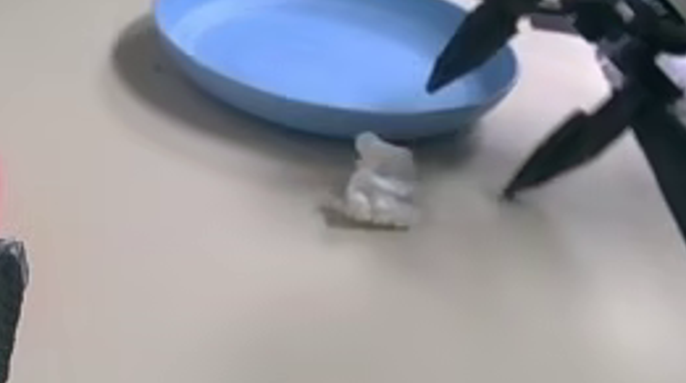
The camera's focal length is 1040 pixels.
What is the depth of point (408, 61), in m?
0.57
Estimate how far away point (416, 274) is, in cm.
40.2
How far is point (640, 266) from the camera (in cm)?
43.5
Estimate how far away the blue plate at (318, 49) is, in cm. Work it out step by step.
Physical size ≈ 18.2 cm
Endpoints: (156, 13), (508, 91)
Apparent size = √((508 - 156)² + (91 - 13)²) = 361 px
Depth = focal length · physical size / apparent size = 1040 · 18.2 / 361 = 52.4 cm
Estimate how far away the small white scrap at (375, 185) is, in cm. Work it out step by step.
Physical size ≈ 3.1 cm
Endpoints: (352, 174), (416, 205)
Apparent size = √((416 - 352)² + (205 - 174)²) = 71 px
Depth = focal length · physical size / apparent size = 1040 · 3.1 / 71 = 45.4 cm
